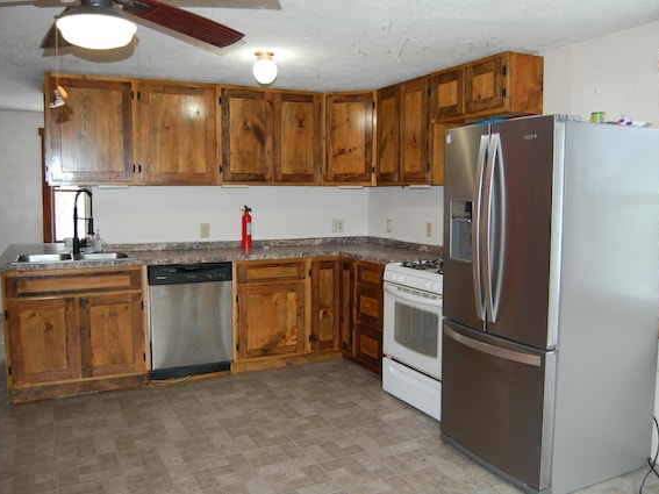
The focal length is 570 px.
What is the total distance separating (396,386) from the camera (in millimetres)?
3765

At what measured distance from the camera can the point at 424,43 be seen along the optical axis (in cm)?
325

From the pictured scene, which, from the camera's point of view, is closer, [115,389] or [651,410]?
[651,410]

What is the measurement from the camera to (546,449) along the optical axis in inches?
98.4

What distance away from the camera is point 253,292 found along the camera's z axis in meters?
4.32

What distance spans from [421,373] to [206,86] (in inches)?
104

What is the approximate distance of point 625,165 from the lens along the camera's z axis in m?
2.61

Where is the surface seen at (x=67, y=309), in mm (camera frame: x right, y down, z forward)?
(-1713, 411, 3784)

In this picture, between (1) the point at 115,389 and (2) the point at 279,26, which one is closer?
(2) the point at 279,26

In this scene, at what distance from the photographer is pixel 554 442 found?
2.51 meters

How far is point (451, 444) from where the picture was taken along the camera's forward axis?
3.08 m

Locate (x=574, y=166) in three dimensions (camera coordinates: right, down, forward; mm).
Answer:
(1060, -347, 2448)

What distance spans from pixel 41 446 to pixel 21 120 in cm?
414

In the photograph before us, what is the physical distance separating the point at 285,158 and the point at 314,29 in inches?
69.5

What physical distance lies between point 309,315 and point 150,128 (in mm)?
1859

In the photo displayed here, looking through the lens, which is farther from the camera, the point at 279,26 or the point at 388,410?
the point at 388,410

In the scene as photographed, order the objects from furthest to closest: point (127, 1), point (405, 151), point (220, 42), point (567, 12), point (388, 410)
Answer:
point (405, 151) → point (388, 410) → point (567, 12) → point (220, 42) → point (127, 1)

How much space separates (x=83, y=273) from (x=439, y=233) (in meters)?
2.58

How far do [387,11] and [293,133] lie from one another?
210 cm

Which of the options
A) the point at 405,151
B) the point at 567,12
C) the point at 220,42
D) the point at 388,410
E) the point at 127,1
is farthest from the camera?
the point at 405,151

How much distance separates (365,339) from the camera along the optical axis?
4.34m

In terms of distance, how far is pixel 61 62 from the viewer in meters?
3.75

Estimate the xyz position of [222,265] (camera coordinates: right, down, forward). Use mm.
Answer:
(-781, 136, 4197)
